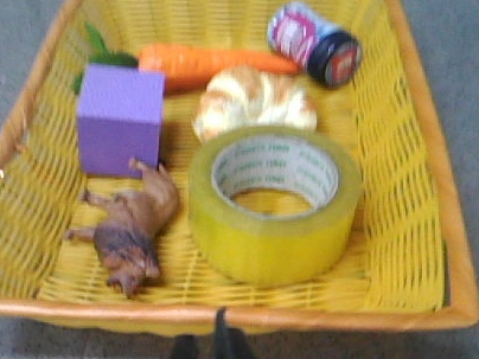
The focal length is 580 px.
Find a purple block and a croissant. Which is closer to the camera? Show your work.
Purple block: pixel (120, 117), depth ≈ 41.3 cm
Croissant: pixel (254, 101), depth ≈ 45.6 cm
Comparison: 41.3 < 45.6
Closer: purple block
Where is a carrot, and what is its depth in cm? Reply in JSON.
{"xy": [205, 59], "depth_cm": 50.7}
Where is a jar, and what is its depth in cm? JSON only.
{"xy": [314, 45], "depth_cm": 49.2}
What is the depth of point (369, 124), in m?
0.465
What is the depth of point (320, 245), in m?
0.353
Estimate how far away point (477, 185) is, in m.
0.441
